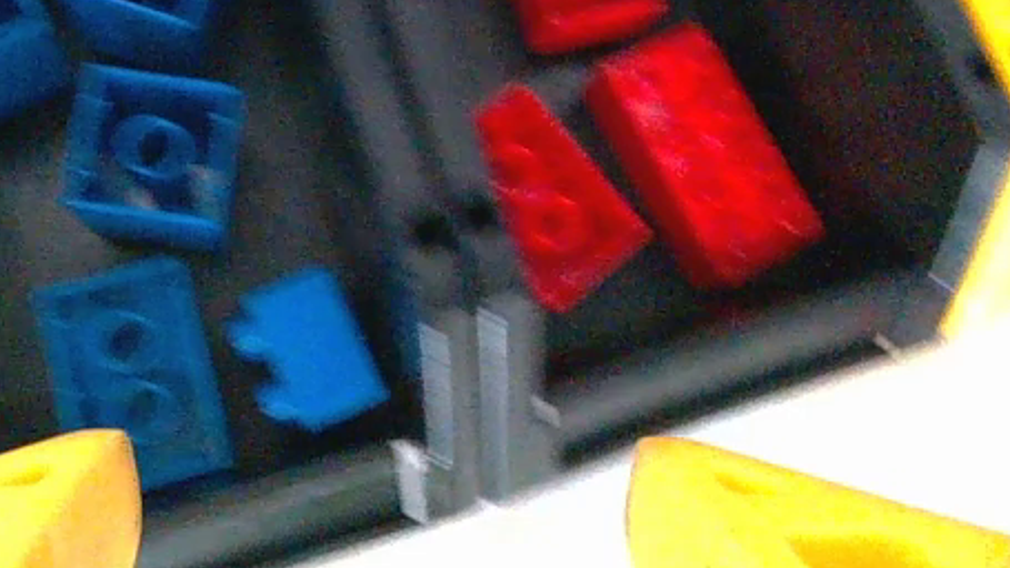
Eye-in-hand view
What is the Euclidean distance between the blue brick at [120, 331] and the red lego at [684, 129]? Tell me briefly. About 150 millimetres.
Quick one: is the red lego at [684, 129] under 20 millimetres wide? True or false? False
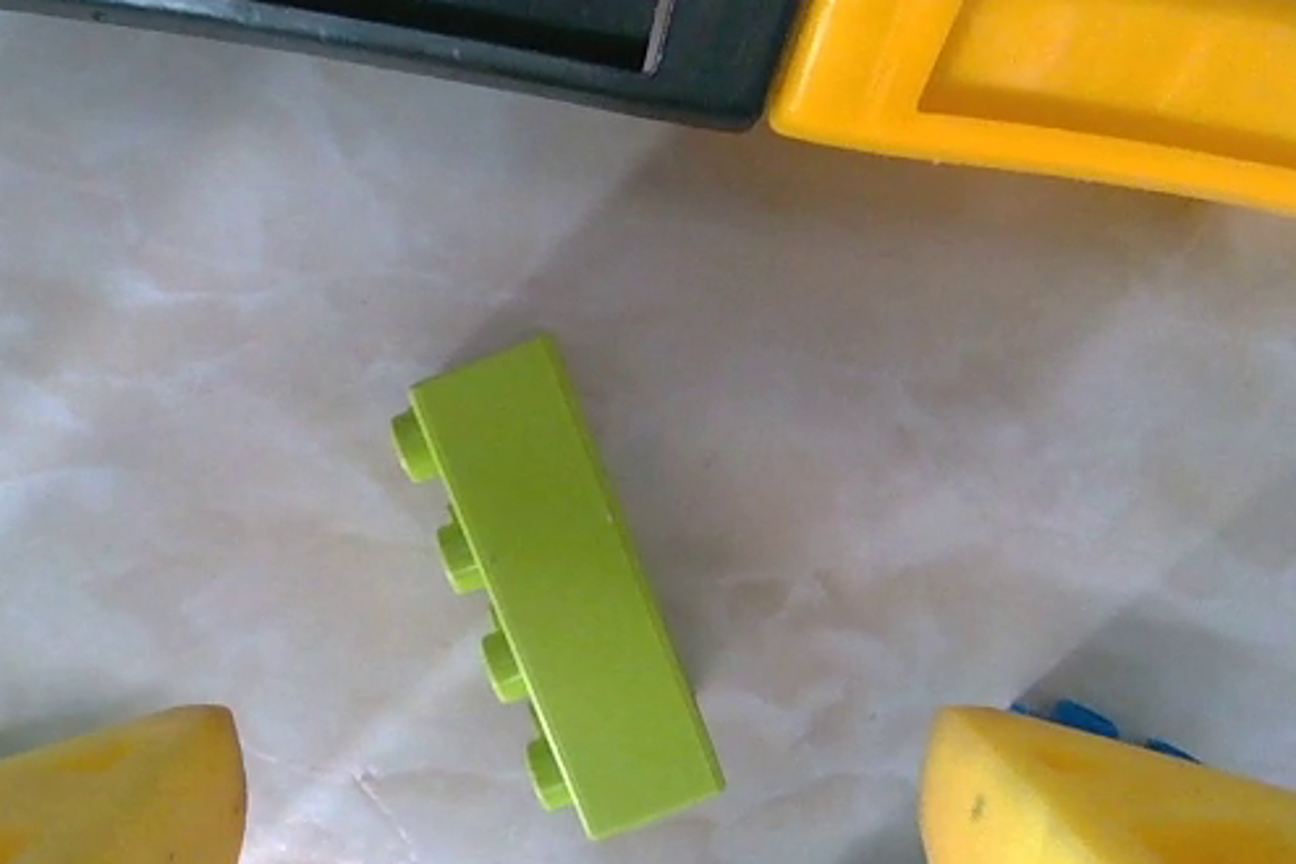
What is the Euclidean distance between the lime green brick at [535, 535] and the yellow container at [1234, 72]? Tell me briefly. About 102 millimetres.
Quick one: is the lime green brick at [535, 535] under 10 millimetres wide? True or false? False
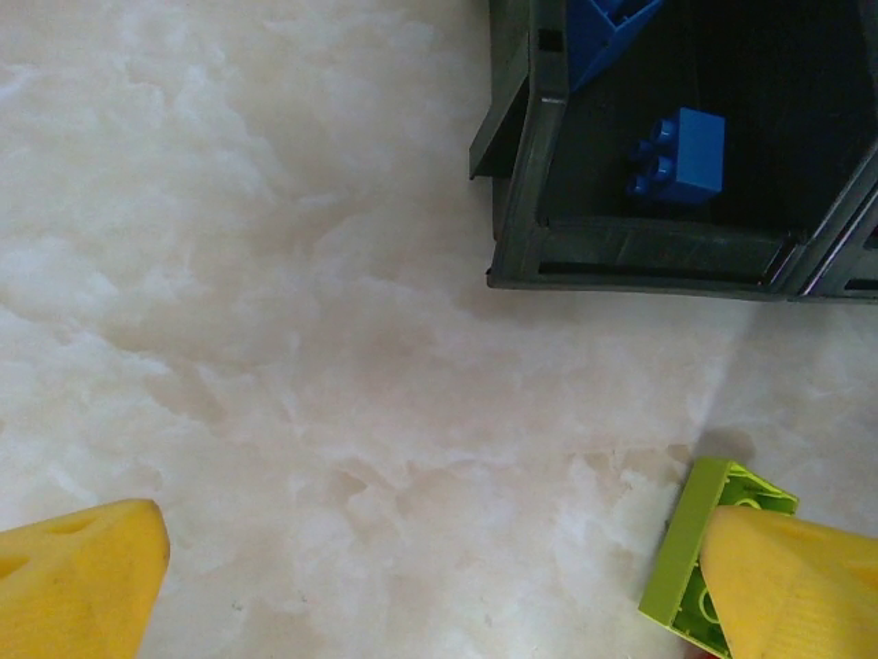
What is the Euclidean distance between the blue lego at [678, 164] and the green lego at [675, 600]? Tell me briefly. About 157 millimetres.
Quick one: is the blue lego at [678, 164] under 20 millimetres wide? True or false? False
